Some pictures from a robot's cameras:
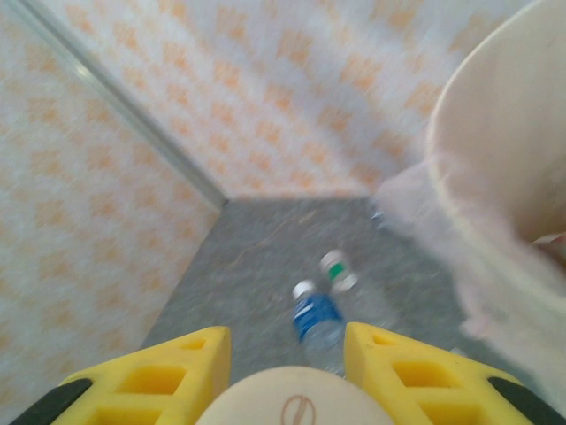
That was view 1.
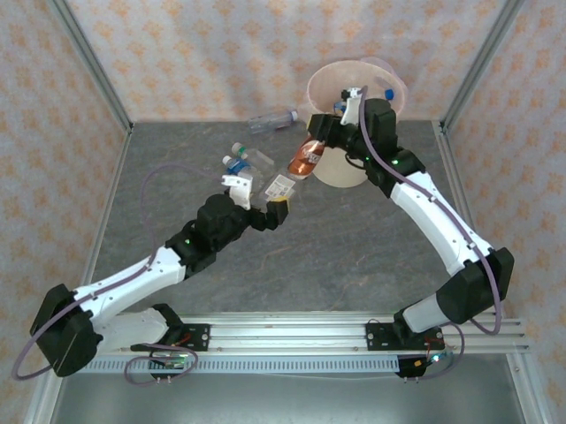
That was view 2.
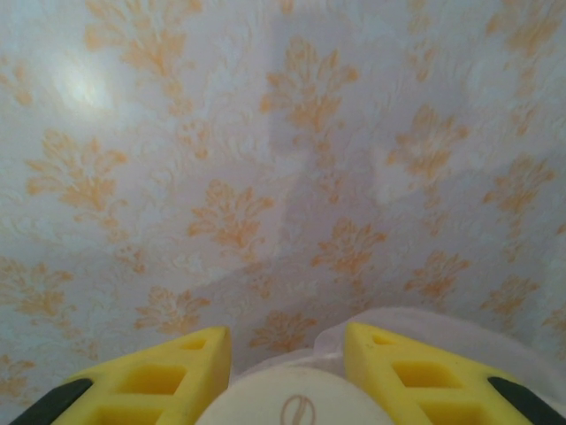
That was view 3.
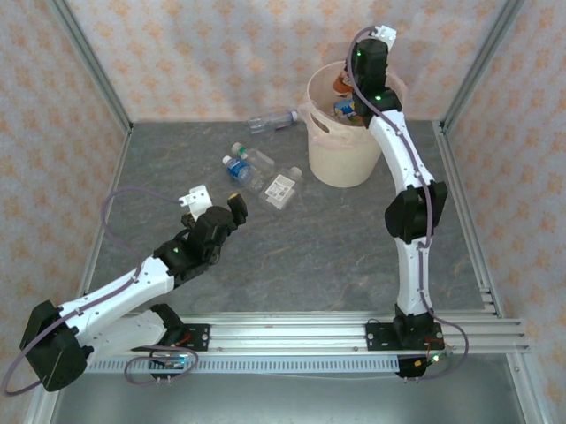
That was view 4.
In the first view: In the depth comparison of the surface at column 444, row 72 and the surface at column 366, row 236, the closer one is the surface at column 444, row 72.
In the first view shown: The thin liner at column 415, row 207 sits 17 cm from the camera.
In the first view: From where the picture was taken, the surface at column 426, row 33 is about 38 cm away.
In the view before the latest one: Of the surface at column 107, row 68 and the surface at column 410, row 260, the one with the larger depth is the surface at column 410, row 260.
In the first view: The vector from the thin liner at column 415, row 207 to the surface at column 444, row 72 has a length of 31 cm.
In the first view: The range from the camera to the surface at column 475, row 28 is 35 cm.
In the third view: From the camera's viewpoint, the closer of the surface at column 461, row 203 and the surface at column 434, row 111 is the surface at column 434, row 111.
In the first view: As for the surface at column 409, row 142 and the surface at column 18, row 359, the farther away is the surface at column 18, row 359.
